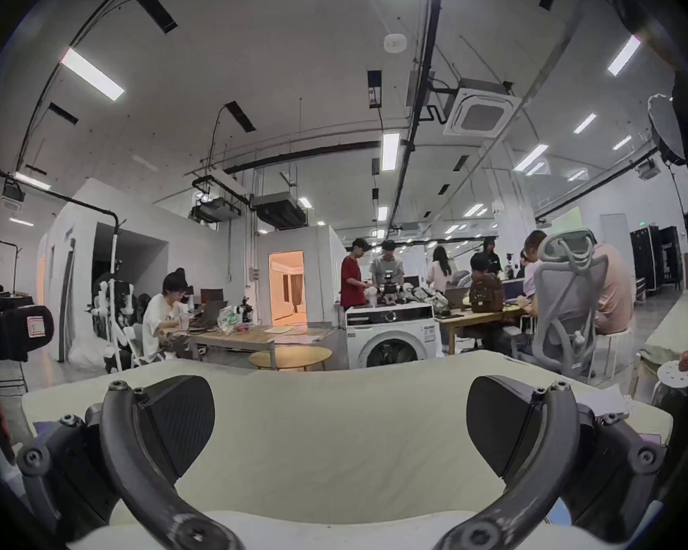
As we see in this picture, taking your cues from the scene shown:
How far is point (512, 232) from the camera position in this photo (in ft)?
16.59

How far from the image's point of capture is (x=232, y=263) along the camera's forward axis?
5992mm

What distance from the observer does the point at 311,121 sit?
474.6 centimetres

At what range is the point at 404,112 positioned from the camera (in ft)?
15.01

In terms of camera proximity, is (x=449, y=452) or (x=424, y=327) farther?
(x=424, y=327)

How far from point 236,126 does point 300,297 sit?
516.0 centimetres

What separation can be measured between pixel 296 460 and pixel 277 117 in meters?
6.08

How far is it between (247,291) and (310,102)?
5146 mm

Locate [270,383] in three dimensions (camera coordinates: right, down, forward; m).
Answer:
(-0.337, 0.504, 0.932)

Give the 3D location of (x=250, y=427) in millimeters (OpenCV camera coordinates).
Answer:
(-271, 454, 531)

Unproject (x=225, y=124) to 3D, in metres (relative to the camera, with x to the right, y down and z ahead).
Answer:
(-2.950, -3.743, 4.303)

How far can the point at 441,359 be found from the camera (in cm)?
108.9

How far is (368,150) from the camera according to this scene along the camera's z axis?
244.10 inches

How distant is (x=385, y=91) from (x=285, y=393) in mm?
5666

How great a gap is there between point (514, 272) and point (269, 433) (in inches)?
208.63

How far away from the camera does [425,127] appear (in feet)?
16.73

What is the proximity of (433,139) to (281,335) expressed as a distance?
22.410ft

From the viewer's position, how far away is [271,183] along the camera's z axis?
22.828 ft

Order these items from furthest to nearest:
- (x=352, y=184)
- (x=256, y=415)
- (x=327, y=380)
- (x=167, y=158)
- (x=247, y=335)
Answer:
(x=352, y=184) > (x=167, y=158) > (x=247, y=335) > (x=327, y=380) > (x=256, y=415)

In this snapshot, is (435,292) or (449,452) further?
(435,292)

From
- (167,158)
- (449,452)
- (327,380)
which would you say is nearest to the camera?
(449,452)

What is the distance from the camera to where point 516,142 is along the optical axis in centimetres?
479.4

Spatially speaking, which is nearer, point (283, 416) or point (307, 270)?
point (283, 416)
